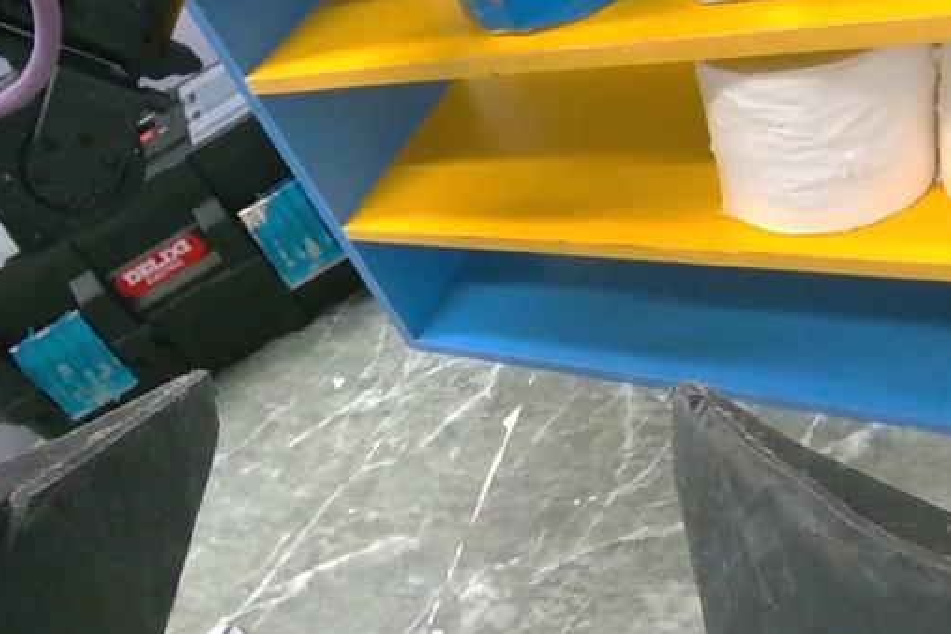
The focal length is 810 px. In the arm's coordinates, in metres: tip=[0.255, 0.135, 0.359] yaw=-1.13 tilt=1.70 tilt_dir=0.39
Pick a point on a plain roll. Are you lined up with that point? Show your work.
Plain roll: pixel (819, 118)
Spot straight below the gripper: below the image
Gap right in the image ≈ 0.123 m
Gap up in the image ≈ 0.232 m
Image right, in the arm's axes = (cos(yaw), sin(yaw)) = (cos(-1.13), sin(-1.13)) = (0.427, -0.904)
Image up, in the arm's axes = (-sin(yaw), cos(yaw)) = (0.904, 0.427)
Move = gap right × image right + gap up × image up = 0.123 × (0.427, -0.904) + 0.232 × (0.904, 0.427) = (0.262, -0.012) m
Goal = tip + move = (0.255, 0.135) + (0.262, -0.012) = (0.517, 0.123) m
Distance to move = √(0.262² + (-0.012)²) = 0.262 m
Lined up (within 0.02 m)? 0.262 ≥ 0.02, so no
